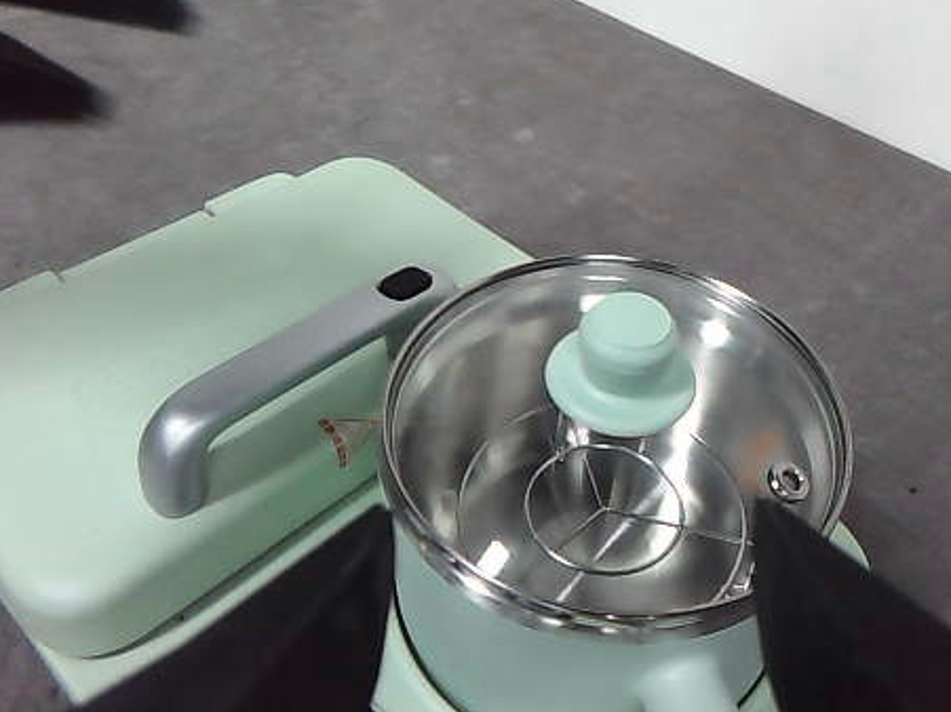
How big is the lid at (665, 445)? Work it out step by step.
True size ≈ 15.4 cm
Edge pixels: (386, 445), (848, 445)
Size in the image = 848 - 386 = 462 px
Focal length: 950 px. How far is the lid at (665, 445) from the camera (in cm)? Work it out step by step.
Depth = focal length × true size / size in the image = 950 × 15.4 / 462 = 31.7 cm
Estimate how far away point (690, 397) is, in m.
0.31
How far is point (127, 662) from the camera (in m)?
0.33
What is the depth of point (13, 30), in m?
0.76
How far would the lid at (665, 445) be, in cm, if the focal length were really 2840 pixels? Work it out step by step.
Depth = focal length × true size / size in the image = 2840 × 15.4 / 462 = 94.7 cm
